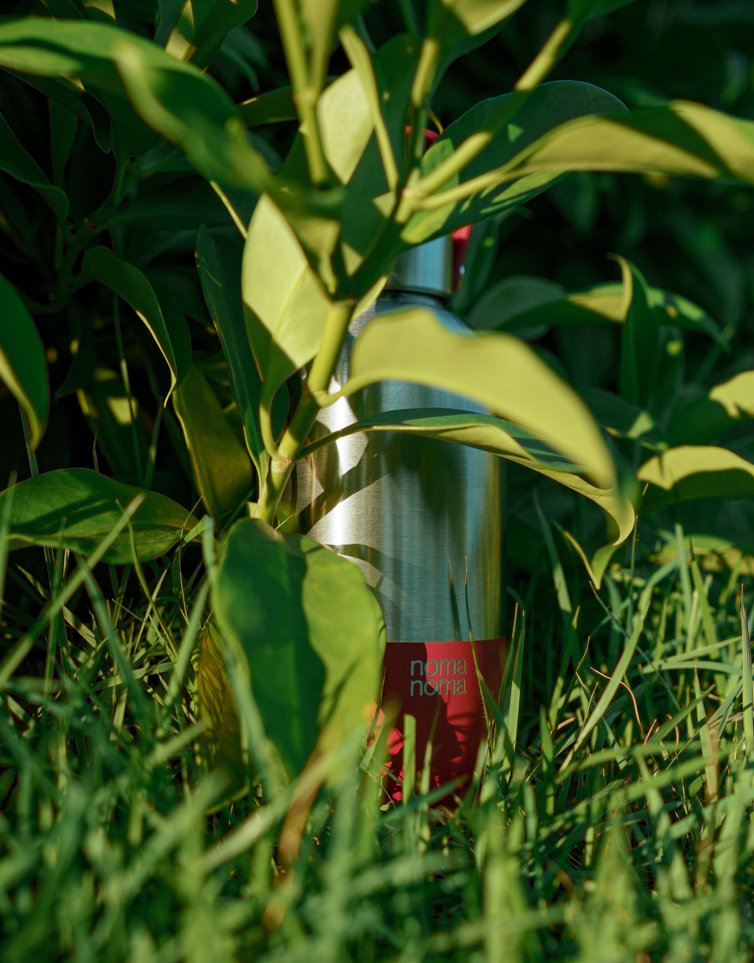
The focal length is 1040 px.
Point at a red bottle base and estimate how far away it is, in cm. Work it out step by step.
Pixel: (454, 699)
Edge pixels: (398, 799), (451, 643)
Size in pixels = sqrt((451 - 398)**2 + (799 - 643)**2) = 165 px
Physical size ~ 5.7 cm
Distance from the camera = focal length * physical size / size in pixels = 1040 * 5.7 / 165 = 35.9 cm
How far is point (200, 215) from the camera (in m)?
0.420
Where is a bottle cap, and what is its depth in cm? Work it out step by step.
Pixel: (425, 269)
Edge pixels: (385, 289), (451, 255)
Size in pixels = sqrt((451 - 385)**2 + (289 - 255)**2) = 74 px
Physical size ~ 2.8 cm
Distance from the camera = focal length * physical size / size in pixels = 1040 * 2.8 / 74 = 39.4 cm
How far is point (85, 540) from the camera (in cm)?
32.6
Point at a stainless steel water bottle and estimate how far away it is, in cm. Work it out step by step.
Pixel: (415, 533)
Edge pixels: (396, 264), (446, 780)
Size in pixels = sqrt((446 - 396)**2 + (780 - 264)**2) = 518 px
Physical size ~ 18.3 cm
Distance from the camera = focal length * physical size / size in pixels = 1040 * 18.3 / 518 = 36.7 cm
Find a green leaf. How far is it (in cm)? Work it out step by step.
Pixel: (493, 443)
Edge pixels: (317, 440), (632, 506)
Size in pixels = sqrt((632 - 317)**2 + (506 - 440)**2) = 322 px
Physical size ~ 10.4 cm
Distance from the camera = focal length * physical size / size in pixels = 1040 * 10.4 / 322 = 33.6 cm
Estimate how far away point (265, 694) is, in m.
0.272
